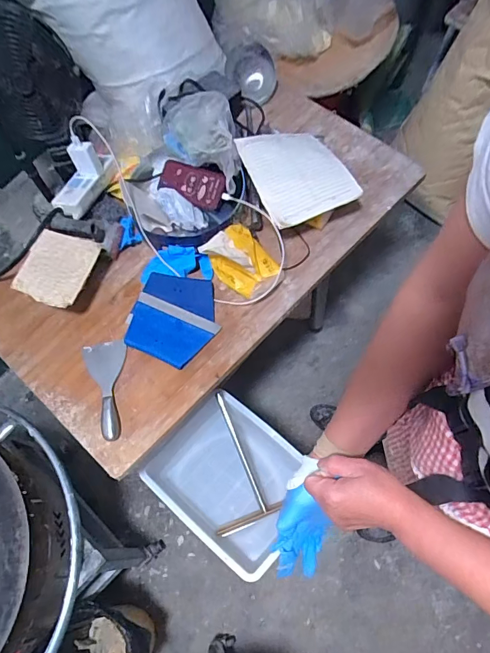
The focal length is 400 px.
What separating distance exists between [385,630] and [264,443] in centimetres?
68.0

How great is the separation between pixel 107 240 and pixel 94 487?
770 millimetres

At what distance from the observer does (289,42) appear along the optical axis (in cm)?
139.7

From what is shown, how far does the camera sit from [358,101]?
160.2cm

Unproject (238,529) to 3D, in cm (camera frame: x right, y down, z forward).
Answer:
(-1.3, 46.9, 81.4)

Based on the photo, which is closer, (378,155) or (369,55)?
(378,155)

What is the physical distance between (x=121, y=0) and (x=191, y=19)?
0.18 meters

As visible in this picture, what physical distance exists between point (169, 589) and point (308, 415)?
0.71 m

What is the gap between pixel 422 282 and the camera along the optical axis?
36.6 centimetres

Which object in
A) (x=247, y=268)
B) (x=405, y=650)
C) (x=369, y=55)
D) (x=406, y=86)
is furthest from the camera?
(x=406, y=86)

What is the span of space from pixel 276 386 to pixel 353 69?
3.108 ft

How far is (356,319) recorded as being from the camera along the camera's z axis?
1460 millimetres

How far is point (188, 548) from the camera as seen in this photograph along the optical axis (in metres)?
1.13

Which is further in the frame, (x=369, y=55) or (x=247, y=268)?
(x=369, y=55)

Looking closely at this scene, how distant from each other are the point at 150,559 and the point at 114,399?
2.081ft

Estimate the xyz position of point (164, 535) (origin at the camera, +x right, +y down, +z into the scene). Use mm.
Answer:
(-255, 687, 1157)

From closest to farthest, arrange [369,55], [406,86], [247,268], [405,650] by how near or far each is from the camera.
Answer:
1. [247,268]
2. [405,650]
3. [369,55]
4. [406,86]

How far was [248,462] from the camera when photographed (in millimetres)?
929

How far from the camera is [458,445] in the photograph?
36.1 cm

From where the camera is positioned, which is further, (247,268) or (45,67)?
(45,67)

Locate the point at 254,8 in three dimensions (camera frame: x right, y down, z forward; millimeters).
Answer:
(33, -833, 1376)

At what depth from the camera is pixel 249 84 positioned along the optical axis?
3.817 ft

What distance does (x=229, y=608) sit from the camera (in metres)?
1.02
